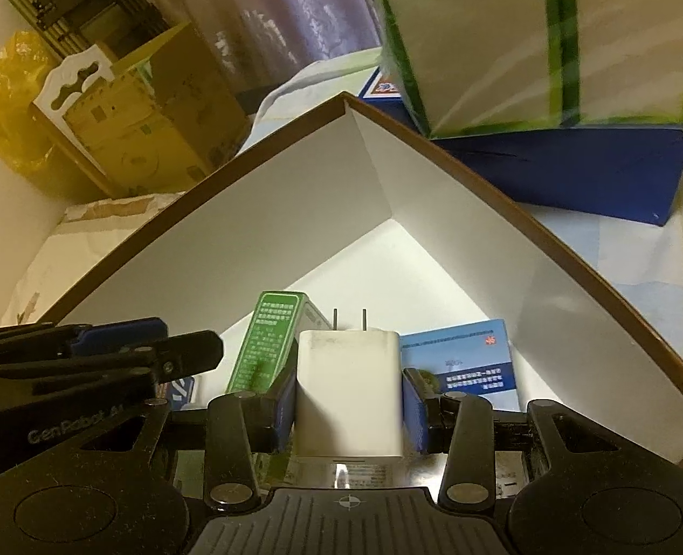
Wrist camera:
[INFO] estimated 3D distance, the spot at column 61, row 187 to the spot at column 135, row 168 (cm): 47.8
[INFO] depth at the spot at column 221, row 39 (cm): 137.9
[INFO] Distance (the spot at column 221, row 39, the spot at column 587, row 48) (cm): 162.2
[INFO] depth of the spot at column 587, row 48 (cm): 14.2
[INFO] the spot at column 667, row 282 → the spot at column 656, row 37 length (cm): 15.6
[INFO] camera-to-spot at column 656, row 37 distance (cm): 12.2
